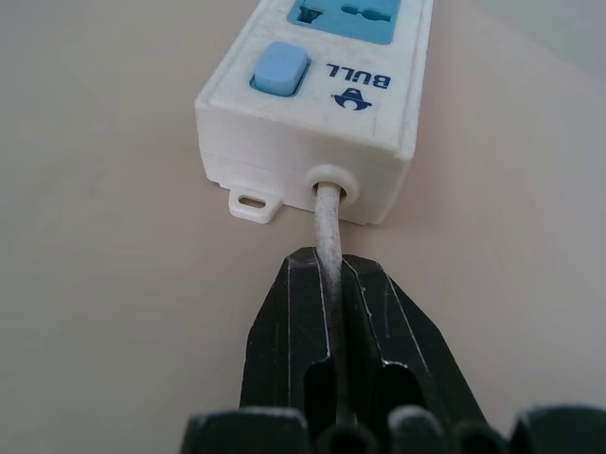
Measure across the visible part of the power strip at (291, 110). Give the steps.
Actual size ≈ 6.4 cm
Endpoints: (195, 110), (418, 112)
Size in pixels = sqrt((418 - 195)^2 + (112 - 110)^2) = 223 px
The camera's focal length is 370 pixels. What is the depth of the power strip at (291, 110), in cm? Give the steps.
Distance = focal length * actual size / size in pixels = 370 * 6.4 / 223 = 10.6 cm
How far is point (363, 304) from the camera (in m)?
0.07
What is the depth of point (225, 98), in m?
0.10
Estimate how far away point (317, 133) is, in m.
0.10
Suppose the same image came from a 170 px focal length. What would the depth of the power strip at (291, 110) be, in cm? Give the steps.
Distance = focal length * actual size / size in pixels = 170 * 6.4 / 223 = 4.9 cm
